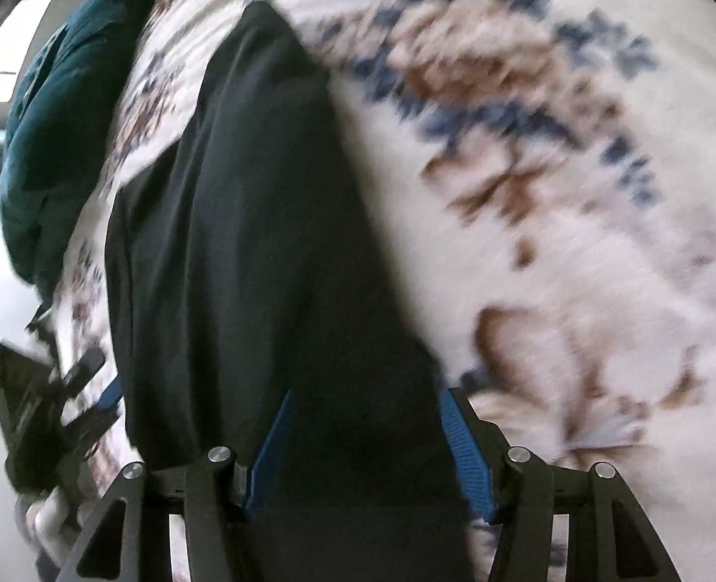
point (376, 357)–point (407, 425) distance (cm): 3.2
depth to point (441, 284) (cm): 12.1
distance between point (286, 496) and point (513, 290) (cm): 14.4
point (513, 290) distance from lens (cm): 10.8
point (376, 357) range from camera (cm): 12.5
point (500, 461) observed depth (cm): 6.8
true distance point (316, 425) to point (500, 461) (cm): 8.4
point (316, 425) distance to camera (cm): 12.8
